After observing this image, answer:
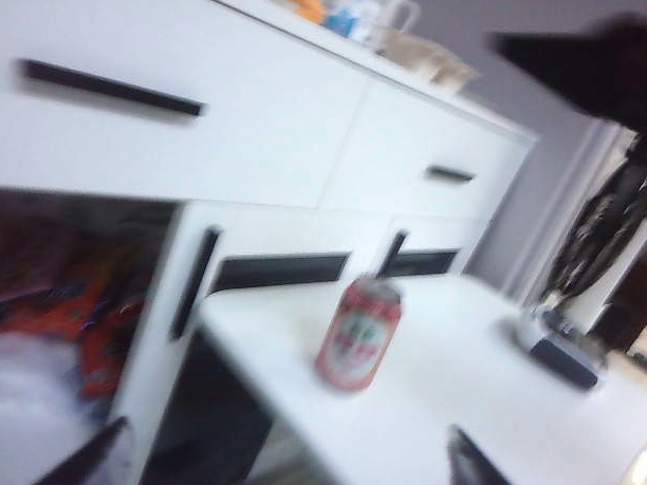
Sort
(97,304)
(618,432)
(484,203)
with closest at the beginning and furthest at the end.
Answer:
1. (618,432)
2. (97,304)
3. (484,203)

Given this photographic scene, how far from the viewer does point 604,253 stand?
1.267 m

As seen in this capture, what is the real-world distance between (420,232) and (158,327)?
0.506 meters

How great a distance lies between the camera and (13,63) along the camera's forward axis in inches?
13.62

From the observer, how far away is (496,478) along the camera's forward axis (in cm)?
7.9

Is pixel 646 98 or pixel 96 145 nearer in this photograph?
pixel 646 98

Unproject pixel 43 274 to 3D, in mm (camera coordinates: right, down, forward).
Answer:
(-460, 52, 807)

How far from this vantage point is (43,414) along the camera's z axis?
68.5 centimetres

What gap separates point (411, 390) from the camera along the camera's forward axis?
0.559 meters

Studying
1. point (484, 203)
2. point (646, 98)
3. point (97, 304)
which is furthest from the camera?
point (484, 203)

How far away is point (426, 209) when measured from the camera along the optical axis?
33.81 inches

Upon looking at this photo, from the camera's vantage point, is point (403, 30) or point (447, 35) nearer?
point (403, 30)

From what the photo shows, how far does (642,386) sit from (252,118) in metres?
0.847

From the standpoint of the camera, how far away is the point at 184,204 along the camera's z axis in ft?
1.670

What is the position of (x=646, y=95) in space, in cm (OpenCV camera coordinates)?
(19.0, -8.6, 27.8)

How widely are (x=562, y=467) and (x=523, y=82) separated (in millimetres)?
762

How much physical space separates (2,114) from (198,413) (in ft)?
1.641

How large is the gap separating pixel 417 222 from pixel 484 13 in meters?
0.506

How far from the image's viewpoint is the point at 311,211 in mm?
650

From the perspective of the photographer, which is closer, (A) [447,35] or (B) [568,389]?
(B) [568,389]

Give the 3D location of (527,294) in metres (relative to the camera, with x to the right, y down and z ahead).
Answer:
(0.460, 0.117, 1.076)

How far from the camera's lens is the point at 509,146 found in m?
0.941

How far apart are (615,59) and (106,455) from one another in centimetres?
33.0
